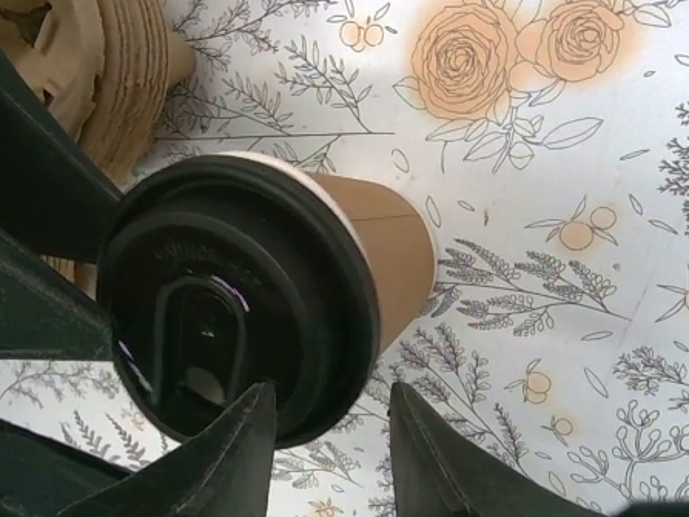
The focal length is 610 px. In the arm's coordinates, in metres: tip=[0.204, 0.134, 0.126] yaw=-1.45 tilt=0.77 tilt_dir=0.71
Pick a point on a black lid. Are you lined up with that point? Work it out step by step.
Black lid: at (238, 283)
Where the gripper would land if lowered straight down: (354, 382)
Error right in the picture ~ -0.025 m
Error up in the picture ~ 0.027 m
Picture right, in the arm's axes = (cos(yaw), sin(yaw)) = (cos(-1.45), sin(-1.45)) = (0.121, -0.993)
Picture up, in the arm's axes = (-sin(yaw), cos(yaw)) = (0.993, 0.121)
Move = error right * picture right + error up * picture up = -0.025 * (0.121, -0.993) + 0.027 * (0.993, 0.121) = (0.024, 0.028) m
New position = tip + move = (0.204, 0.134) + (0.024, 0.028) = (0.228, 0.162) m
Distance to move = sqrt(0.024**2 + 0.028**2) = 0.037 m
Lined up (within 0.02 m)? 0.037 >= 0.02, so no
